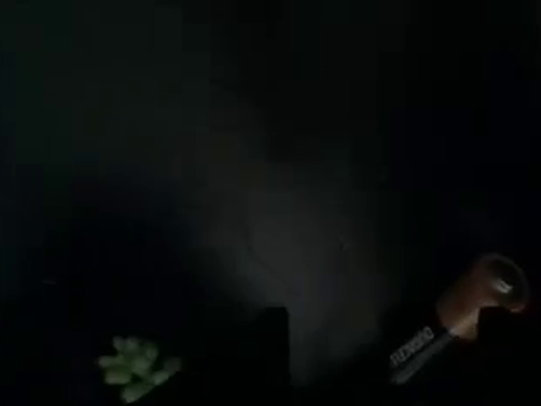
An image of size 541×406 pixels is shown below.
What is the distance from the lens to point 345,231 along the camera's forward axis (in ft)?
0.391

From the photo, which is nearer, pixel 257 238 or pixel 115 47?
pixel 115 47

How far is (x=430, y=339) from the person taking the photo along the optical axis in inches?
5.23

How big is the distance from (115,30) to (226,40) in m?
0.016

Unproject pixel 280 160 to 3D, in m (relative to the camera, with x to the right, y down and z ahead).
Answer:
(0.002, -0.008, 0.103)

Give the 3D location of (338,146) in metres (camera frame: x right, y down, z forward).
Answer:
(0.012, -0.010, 0.099)

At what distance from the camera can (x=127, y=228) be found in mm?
122

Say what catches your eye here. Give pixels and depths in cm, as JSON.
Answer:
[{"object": "copper-ended battery", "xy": [458, 316], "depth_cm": 12.4}]

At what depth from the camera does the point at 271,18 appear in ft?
0.264

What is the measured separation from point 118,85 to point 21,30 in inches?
0.59

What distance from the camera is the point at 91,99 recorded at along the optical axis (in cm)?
9.4

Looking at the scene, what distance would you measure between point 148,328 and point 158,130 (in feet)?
0.251

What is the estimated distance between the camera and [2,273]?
138 mm

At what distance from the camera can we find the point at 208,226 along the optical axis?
0.120 meters

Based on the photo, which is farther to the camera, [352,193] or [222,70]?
[352,193]

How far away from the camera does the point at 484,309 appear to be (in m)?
0.101

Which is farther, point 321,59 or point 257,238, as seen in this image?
point 257,238

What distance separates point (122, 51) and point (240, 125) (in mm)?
22
